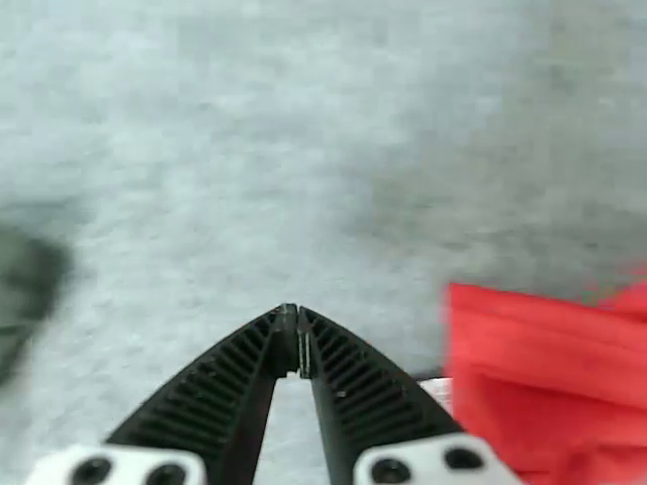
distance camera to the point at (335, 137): 15.9 cm
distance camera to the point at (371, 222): 16.5 cm
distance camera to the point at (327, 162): 16.1 cm
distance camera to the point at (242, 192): 16.2 cm
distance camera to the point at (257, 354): 10.9 cm
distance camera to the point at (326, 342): 11.7 cm
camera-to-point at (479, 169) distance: 16.3 cm
